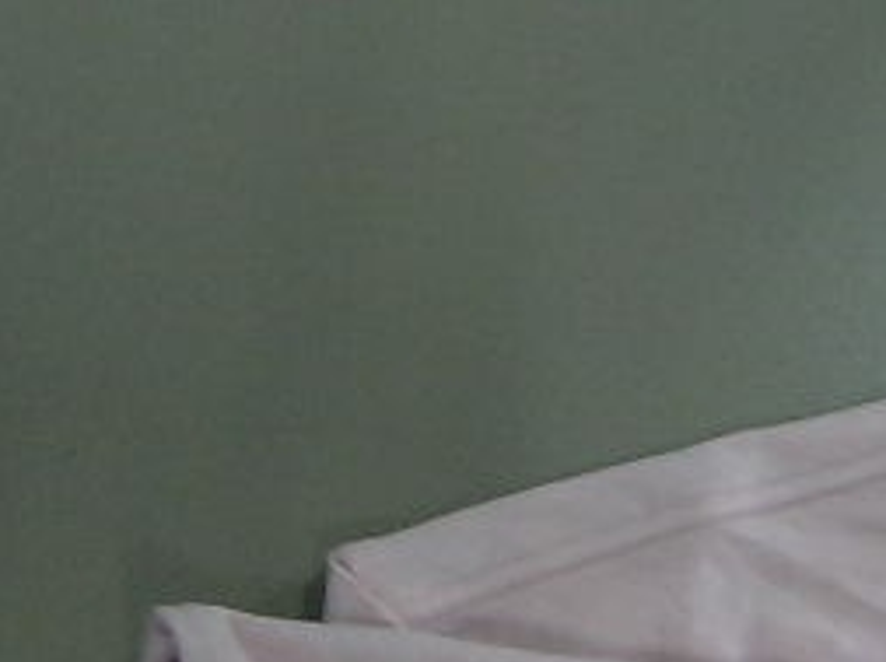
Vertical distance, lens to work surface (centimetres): 30
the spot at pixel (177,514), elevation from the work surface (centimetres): 0
